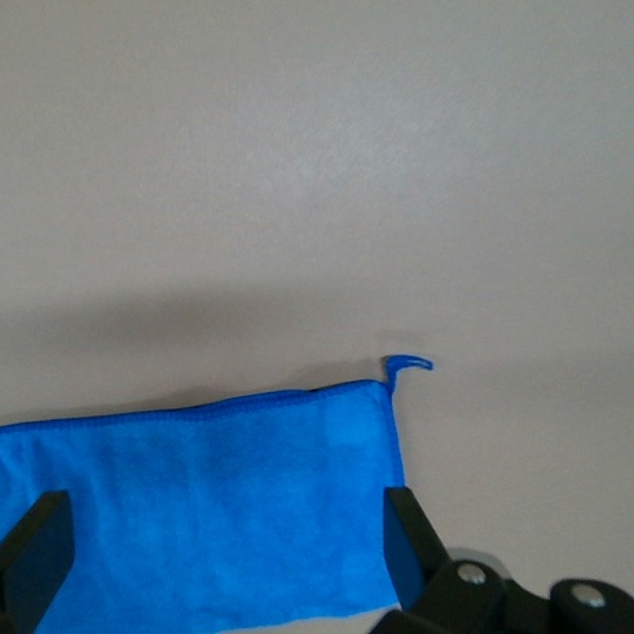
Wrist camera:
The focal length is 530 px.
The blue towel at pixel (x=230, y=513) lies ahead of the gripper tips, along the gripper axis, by 5.8 inches.
